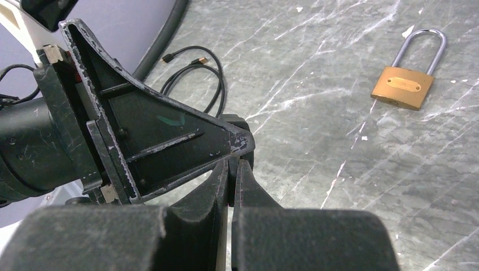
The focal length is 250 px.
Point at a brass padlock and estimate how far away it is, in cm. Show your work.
Pixel: (403, 84)
Opposite edges: (395, 58), (433, 77)
Size in pixels = sqrt((433 - 395)**2 + (77 - 58)**2) = 42 px
Actual size ~ 5.1 cm
Distance from the camera = focal length * actual size / size in pixels = 250 * 5.1 / 42 = 30.4 cm
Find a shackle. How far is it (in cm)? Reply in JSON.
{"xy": [428, 31], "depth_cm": 32.3}
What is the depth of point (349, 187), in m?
0.305
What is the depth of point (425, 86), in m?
0.293
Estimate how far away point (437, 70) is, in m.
0.307
